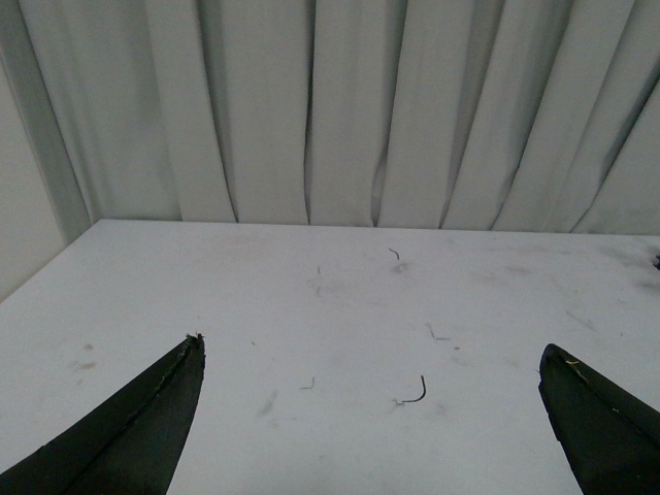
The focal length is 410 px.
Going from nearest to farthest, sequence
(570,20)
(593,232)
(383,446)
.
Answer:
(383,446) < (570,20) < (593,232)

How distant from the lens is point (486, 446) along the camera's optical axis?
35.9 centimetres

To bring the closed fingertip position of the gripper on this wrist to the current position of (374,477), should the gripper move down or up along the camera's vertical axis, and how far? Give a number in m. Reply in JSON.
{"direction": "down", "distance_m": 0.161}

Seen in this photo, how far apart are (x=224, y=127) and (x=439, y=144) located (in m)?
0.32

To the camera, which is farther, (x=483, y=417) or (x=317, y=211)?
(x=317, y=211)

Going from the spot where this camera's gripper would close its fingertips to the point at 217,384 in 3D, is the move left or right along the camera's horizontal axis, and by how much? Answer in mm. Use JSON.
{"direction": "left", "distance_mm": 122}

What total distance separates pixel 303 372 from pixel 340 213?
332 mm

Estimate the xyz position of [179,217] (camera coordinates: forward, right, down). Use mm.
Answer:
(708, -260, -62)

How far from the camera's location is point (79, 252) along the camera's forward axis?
2.021ft

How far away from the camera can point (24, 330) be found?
1.537 ft

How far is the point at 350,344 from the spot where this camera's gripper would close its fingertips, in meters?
0.37

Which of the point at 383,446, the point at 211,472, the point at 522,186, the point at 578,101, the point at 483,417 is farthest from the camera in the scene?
the point at 522,186

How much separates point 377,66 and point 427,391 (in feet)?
1.35

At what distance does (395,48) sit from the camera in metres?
0.54

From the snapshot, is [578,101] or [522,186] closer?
[578,101]

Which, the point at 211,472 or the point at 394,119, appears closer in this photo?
the point at 211,472

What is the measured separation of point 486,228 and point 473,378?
35.1 cm

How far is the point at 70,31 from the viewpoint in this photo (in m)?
0.52

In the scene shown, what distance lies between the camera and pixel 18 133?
0.52 m

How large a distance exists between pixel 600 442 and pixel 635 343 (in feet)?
1.67

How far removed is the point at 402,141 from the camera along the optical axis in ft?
1.97

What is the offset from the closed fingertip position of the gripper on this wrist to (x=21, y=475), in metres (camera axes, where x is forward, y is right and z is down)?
(-0.043, -0.053, 0.010)

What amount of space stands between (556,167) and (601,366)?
0.995 feet

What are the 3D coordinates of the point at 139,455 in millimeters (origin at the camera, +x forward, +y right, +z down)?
(72, -34, 36)

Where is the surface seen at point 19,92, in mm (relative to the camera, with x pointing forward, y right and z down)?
(517, -395, -204)

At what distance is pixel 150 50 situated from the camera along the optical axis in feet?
1.78

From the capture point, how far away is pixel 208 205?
682 millimetres
